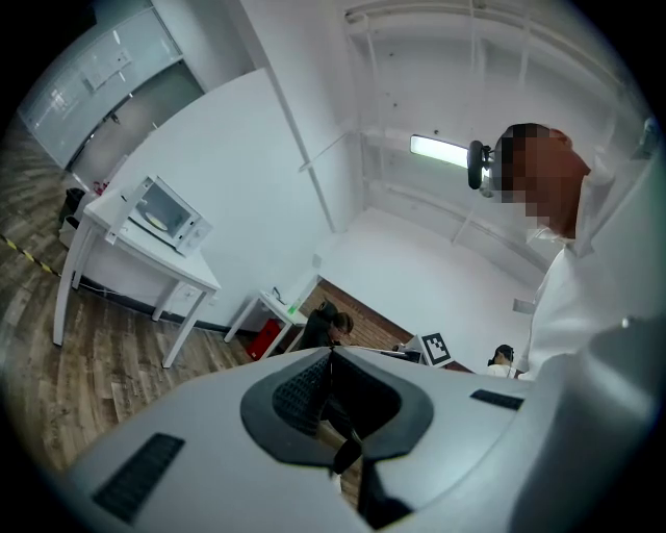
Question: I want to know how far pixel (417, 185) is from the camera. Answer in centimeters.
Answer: approx. 208.9 cm

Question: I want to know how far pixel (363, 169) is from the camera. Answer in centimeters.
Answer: approx. 225.6 cm

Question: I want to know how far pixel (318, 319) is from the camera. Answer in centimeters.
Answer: approx. 135.0 cm

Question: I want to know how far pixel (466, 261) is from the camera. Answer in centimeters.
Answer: approx. 208.0 cm

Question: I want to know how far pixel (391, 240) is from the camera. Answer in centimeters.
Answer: approx. 251.2 cm

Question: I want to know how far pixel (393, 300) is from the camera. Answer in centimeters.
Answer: approx. 211.6 cm

